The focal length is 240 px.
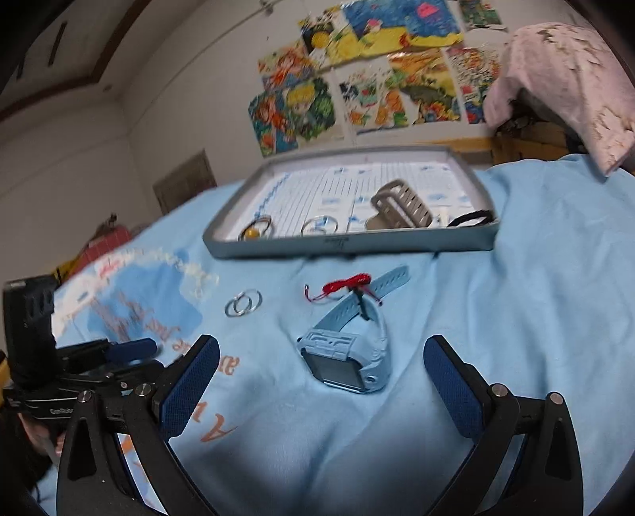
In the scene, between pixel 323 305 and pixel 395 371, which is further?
pixel 323 305

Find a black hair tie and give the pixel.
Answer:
[470, 218]

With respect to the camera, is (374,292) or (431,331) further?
(374,292)

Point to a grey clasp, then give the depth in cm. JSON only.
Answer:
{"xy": [401, 206], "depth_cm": 21.3}

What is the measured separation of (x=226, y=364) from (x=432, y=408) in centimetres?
13.6

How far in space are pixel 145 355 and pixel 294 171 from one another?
400mm

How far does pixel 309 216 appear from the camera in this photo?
0.316 m

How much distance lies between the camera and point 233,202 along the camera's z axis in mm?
367

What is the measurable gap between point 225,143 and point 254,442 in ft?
5.332

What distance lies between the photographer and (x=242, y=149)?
1319 millimetres

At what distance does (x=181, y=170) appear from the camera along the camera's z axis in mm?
1618

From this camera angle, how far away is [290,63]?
3.032 ft

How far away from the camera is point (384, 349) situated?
0.388 ft

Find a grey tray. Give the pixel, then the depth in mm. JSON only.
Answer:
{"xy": [356, 243], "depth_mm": 235}

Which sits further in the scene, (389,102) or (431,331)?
(389,102)

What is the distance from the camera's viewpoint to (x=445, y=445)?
0.074 metres

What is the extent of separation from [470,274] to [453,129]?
1.017m

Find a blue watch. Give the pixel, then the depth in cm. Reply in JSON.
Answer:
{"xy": [349, 349], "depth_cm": 11.5}

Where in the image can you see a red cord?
(345, 287)

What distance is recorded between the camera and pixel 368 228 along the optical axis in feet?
0.782

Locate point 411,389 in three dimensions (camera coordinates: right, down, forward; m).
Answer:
(0.046, 0.060, 0.104)

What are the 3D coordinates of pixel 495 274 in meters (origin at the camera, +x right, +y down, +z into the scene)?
(0.138, 0.005, 0.155)
